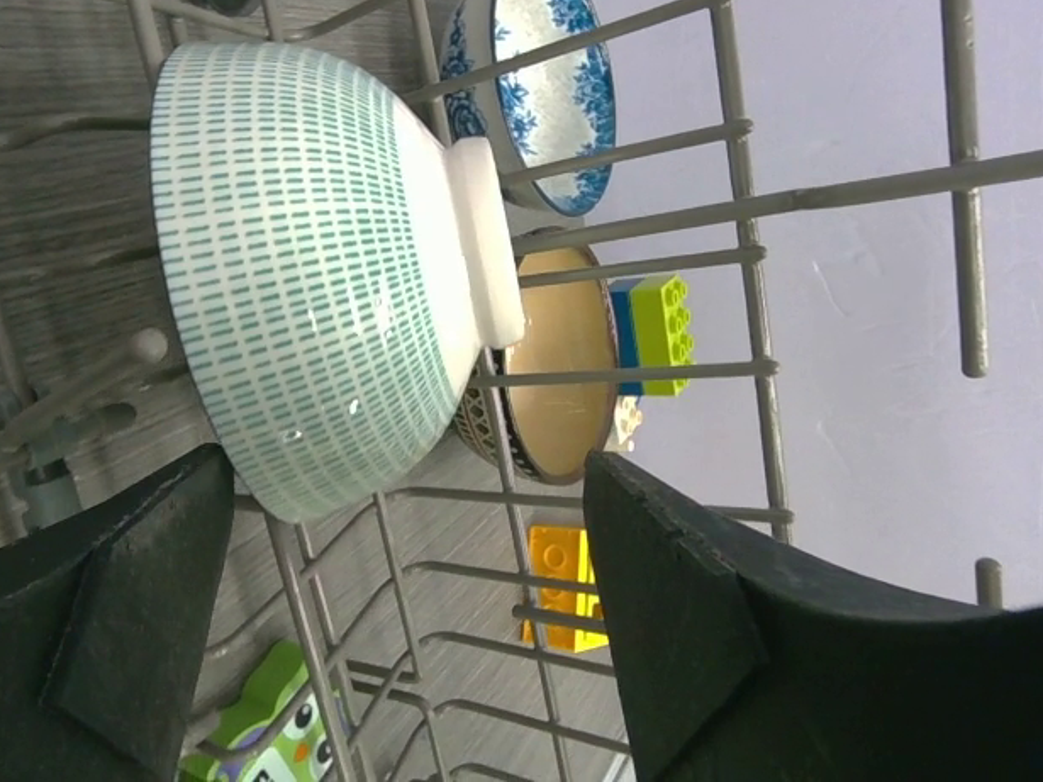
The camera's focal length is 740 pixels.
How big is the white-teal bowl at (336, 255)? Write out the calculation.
Real span ~ 9.0 cm
Edges: (295, 46), (382, 487)
Apparent span = sqrt((382 - 295)**2 + (487 - 46)**2) = 449 px
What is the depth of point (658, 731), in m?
0.104
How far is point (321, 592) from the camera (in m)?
0.274
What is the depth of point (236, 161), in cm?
12.5
